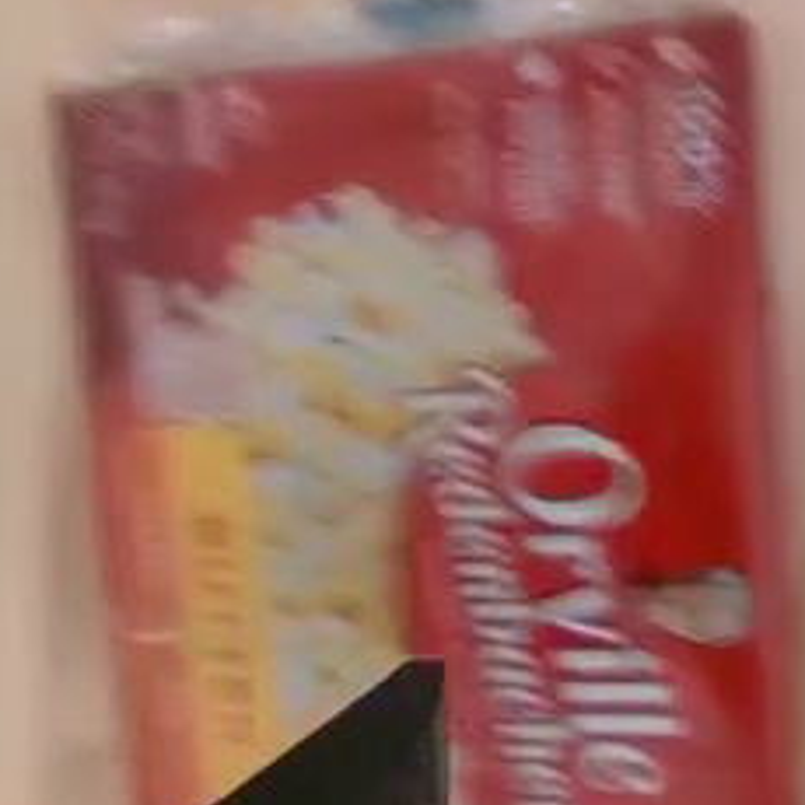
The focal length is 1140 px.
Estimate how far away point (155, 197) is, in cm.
15.1
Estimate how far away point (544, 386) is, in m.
0.147
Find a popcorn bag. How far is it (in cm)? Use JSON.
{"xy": [411, 201], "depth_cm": 14.7}
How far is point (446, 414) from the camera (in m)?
0.149
